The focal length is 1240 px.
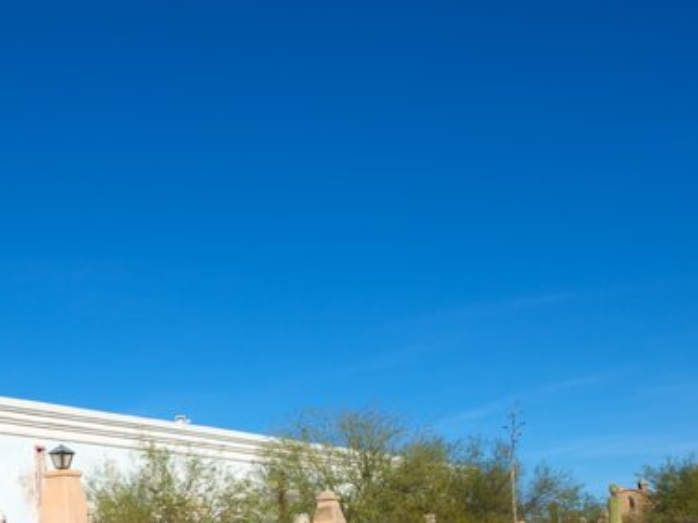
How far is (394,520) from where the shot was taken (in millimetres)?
28665

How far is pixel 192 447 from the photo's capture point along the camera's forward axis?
33.6 metres

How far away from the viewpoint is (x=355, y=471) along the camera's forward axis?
108ft

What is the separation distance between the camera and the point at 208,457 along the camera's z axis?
113 ft

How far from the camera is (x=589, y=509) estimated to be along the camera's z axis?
3251cm

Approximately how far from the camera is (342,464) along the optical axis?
33249 mm
